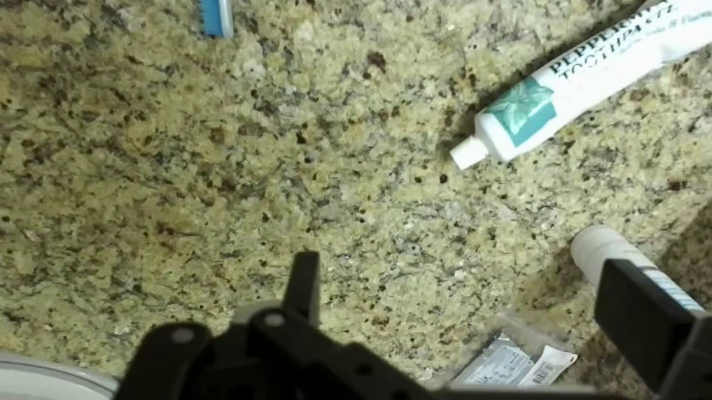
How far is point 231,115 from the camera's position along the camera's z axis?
0.316 m

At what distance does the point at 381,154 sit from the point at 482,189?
3.04 inches

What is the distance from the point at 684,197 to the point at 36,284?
1.540 feet

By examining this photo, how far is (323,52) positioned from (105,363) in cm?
29.4

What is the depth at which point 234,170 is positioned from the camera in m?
0.333

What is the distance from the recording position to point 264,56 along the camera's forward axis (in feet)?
0.986

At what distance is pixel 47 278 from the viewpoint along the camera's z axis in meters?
0.360

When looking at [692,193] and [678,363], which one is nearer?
[678,363]

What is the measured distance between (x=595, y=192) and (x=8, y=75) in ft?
1.242

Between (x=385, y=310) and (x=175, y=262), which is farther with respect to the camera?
(x=385, y=310)

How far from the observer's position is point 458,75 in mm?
315

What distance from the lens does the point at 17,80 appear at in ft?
0.971

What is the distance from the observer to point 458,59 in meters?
0.311

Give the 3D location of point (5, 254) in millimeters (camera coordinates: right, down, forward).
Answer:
(-233, 36, 348)

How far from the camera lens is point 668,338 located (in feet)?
0.404

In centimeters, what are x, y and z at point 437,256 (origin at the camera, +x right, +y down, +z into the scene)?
(6.1, 4.2, 38.0)

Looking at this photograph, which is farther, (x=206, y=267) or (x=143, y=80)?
(x=206, y=267)

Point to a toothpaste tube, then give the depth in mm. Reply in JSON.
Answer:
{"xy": [593, 71], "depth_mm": 291}
